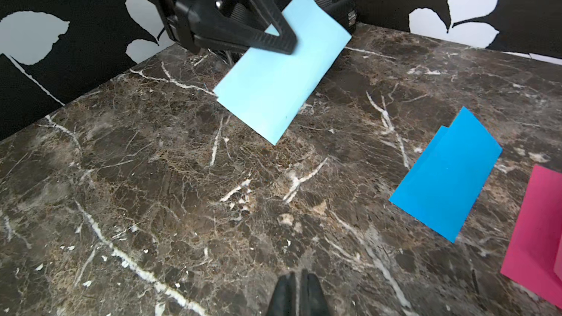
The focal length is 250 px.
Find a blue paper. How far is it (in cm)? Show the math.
Pixel: (264, 90)
Endpoints: (242, 120), (326, 14)
Size in pixels = √((326 - 242)² + (120 - 14)²) = 135 px
Physical size ≈ 11.1 cm
Distance = focal length · physical size / size in pixels = 250 · 11.1 / 135 = 20.6 cm
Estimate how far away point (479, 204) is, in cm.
23.1
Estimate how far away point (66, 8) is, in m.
0.47
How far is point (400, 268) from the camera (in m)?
0.21
